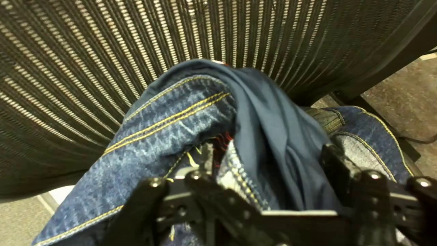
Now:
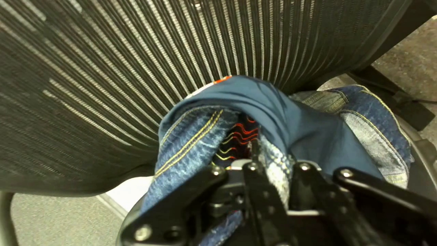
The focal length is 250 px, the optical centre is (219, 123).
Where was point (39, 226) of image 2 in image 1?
out of view
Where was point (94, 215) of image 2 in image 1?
[37, 226]
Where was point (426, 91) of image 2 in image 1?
[412, 130]
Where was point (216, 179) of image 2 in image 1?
on the gripper
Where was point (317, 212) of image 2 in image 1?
on the gripper
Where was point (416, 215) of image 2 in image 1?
on the gripper
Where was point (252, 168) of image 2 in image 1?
moved
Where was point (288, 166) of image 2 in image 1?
moved
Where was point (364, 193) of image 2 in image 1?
on the gripper
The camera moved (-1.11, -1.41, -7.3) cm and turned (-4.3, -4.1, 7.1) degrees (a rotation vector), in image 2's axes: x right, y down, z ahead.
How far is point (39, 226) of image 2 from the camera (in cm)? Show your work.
Match in image 1: out of view, so can't triangulate
Estimated depth ≈ 92.5 cm
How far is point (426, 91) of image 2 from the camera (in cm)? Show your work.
Match in image 1: (412, 130)
Lens distortion: small
Without the rotation = (412, 130) rotated by (4.3, 4.1, -7.1) degrees = (441, 84)
Shift in x = 441 - 426 = 15 px
Pixels from centre = 441 - 219 = 222 px
Depth = (focal length · move right - pixels from centre · move ahead) / shift = (250 · (-1.11) - 222 · (-7.3)) / 15 = (-277.5 - (-1620.6)) / 15 = 1343.1 / 15 = 89.5 cm
